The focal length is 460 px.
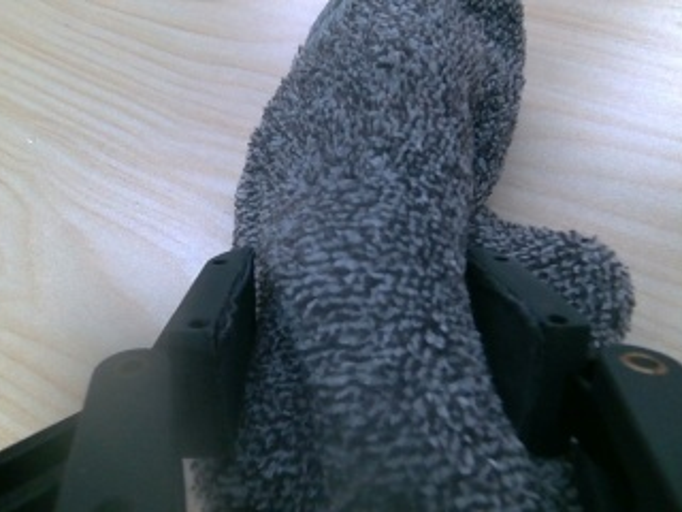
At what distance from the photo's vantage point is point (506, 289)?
7.8 centimetres

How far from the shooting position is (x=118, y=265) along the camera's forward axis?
13.8 centimetres

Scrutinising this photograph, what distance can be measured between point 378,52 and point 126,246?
0.318 feet

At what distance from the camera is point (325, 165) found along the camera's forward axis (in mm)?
79

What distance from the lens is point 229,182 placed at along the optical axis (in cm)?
15.0

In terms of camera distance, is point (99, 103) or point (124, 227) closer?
point (124, 227)

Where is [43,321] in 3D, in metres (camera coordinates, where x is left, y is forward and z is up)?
(0.087, 0.130, -0.019)

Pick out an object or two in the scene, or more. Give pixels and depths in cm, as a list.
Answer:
- fuzzy grey cloth (376,265): 6.7 cm

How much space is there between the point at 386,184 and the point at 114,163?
12.0 cm

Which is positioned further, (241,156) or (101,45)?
(101,45)

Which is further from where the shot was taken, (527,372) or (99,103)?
(99,103)

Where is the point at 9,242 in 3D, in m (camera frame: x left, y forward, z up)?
(0.108, 0.144, 0.004)

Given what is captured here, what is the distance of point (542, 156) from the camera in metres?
0.15

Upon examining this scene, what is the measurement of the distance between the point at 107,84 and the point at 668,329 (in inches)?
7.96

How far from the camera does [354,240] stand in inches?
2.72

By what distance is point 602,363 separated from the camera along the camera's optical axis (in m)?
0.07

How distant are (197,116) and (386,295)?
12.9cm

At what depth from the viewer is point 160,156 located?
6.18 inches
